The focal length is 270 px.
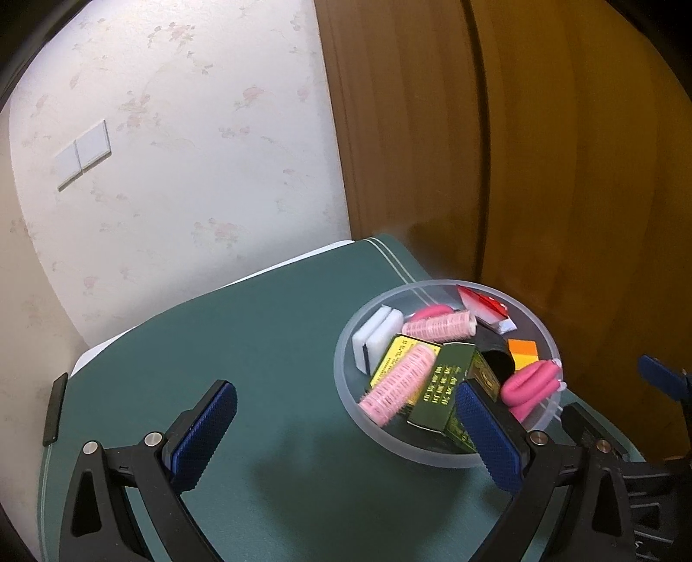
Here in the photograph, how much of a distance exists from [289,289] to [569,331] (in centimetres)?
35.5

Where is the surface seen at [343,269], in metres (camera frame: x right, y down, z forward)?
(-0.006, -0.048, 0.381)

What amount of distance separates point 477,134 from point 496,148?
0.100 feet

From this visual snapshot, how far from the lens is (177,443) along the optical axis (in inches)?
2.43

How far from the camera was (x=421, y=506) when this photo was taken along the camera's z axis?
6.31 inches

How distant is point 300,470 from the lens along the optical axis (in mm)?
199

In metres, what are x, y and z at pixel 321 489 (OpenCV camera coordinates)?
(-0.022, 0.155, 0.184)

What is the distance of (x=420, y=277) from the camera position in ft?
1.214

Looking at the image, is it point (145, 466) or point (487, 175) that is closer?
point (145, 466)

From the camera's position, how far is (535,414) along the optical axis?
16.5cm

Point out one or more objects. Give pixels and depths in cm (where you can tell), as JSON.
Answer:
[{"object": "clear round plastic bowl", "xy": [346, 342]}, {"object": "green printed box", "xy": [450, 385], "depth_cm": 16.7}, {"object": "double wall switch", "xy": [84, 154]}, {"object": "green table cover", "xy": [260, 346], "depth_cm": 30.7}]

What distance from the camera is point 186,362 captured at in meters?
0.295

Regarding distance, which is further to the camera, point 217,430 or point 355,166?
point 355,166

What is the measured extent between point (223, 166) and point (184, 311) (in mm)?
329

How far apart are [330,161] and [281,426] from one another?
56.3cm

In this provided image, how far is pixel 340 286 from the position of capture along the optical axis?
0.361 m

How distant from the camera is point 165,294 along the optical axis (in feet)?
1.778

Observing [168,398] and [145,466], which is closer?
[145,466]
